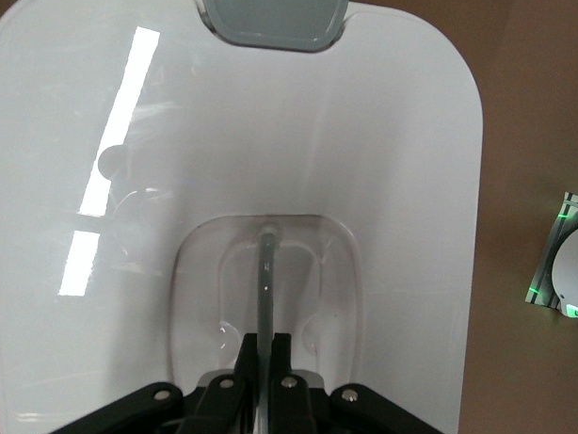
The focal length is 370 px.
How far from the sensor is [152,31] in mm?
145

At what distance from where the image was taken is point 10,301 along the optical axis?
0.493ft

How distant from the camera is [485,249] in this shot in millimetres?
576

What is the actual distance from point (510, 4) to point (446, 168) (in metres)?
0.493

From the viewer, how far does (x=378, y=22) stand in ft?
0.507

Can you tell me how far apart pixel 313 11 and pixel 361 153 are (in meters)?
0.065

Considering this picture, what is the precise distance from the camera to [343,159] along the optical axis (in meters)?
0.174

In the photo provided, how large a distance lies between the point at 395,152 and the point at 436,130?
21mm

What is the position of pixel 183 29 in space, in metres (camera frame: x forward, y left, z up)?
(0.148, 0.043, 0.076)

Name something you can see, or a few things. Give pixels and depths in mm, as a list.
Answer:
- lid (381,175): 176 mm

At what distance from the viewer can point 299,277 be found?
0.594ft

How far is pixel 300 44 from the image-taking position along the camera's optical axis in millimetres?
155

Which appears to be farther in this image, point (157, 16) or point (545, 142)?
point (545, 142)

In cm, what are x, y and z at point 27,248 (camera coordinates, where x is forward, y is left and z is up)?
(15.1, 10.9, -1.3)

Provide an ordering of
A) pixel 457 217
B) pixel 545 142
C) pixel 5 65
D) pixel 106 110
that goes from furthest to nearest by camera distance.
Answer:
pixel 545 142 → pixel 457 217 → pixel 106 110 → pixel 5 65

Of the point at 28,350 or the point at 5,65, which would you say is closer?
the point at 5,65

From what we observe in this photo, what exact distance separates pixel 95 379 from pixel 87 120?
0.376ft

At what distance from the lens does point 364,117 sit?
0.552 feet
